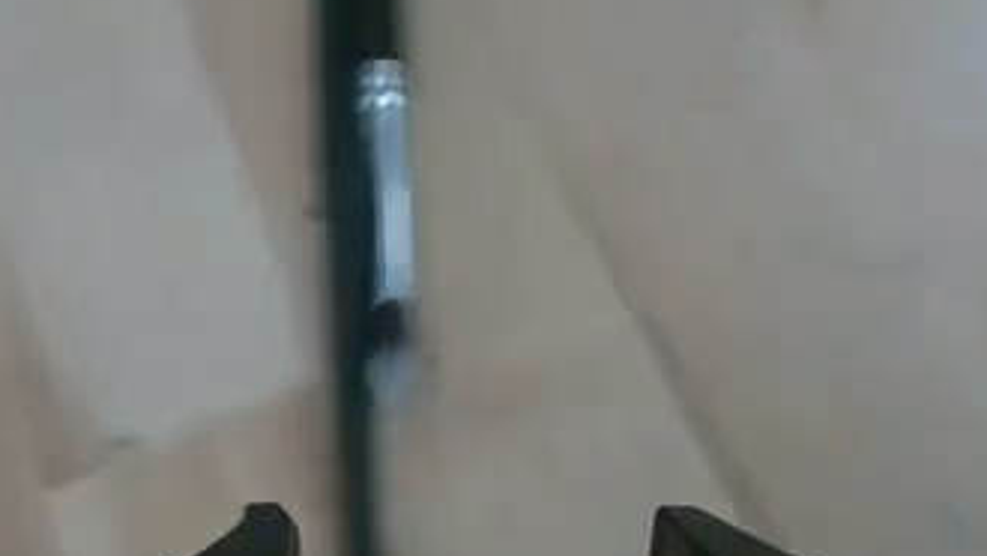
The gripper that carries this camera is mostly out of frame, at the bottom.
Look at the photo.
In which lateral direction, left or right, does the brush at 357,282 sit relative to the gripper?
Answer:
Left.
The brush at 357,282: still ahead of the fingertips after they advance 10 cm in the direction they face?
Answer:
No.
